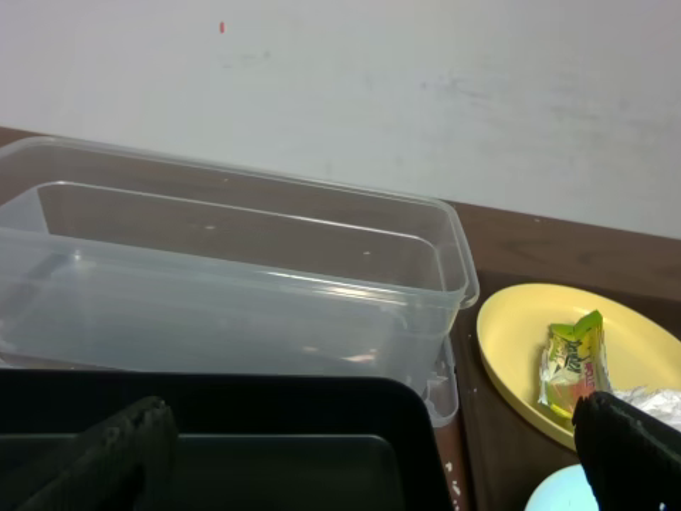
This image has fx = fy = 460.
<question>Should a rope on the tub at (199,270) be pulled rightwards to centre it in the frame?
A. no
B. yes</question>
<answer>B</answer>
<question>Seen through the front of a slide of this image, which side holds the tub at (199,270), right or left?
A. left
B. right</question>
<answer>A</answer>
